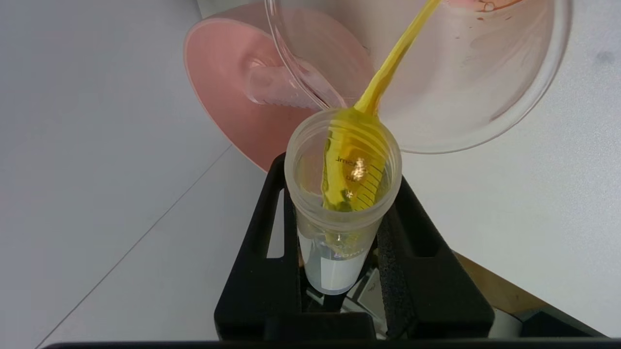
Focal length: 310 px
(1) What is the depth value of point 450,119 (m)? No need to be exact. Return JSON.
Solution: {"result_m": 0.23}
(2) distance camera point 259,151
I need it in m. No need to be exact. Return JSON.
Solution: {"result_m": 0.28}
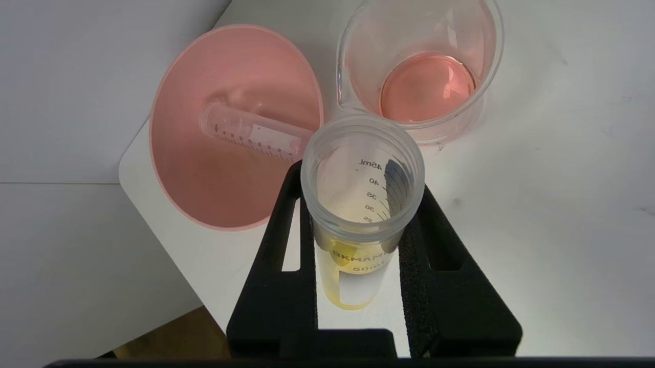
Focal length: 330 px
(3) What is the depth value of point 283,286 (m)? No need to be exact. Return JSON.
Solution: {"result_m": 0.08}
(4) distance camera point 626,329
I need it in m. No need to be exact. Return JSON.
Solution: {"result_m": 0.22}
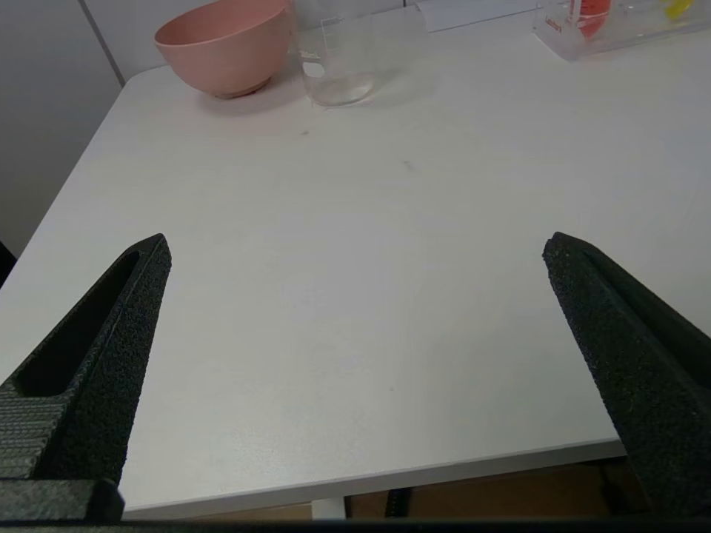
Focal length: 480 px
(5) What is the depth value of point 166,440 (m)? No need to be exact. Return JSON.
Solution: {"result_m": 0.24}
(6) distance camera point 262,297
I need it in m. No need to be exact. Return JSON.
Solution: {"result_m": 0.30}
